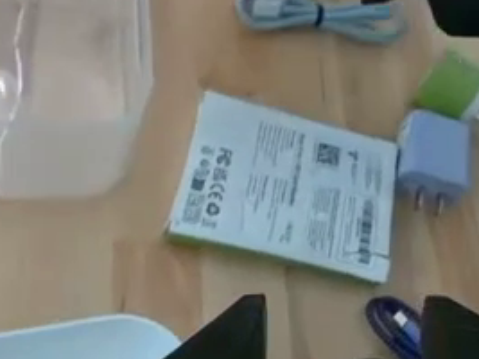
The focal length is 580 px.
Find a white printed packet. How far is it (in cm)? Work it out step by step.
Pixel: (289, 203)
Opposite edges: (188, 162), (392, 217)
Apparent span = √((392 − 188)² + (217 − 162)²) = 211 px
Actual span ≈ 11.2 cm
Depth = focal length × actual span ÷ apparent span = 580 × 11.2 ÷ 211 = 30.8 cm
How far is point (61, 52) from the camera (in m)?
0.327
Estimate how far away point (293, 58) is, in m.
0.371
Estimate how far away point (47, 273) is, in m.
0.280
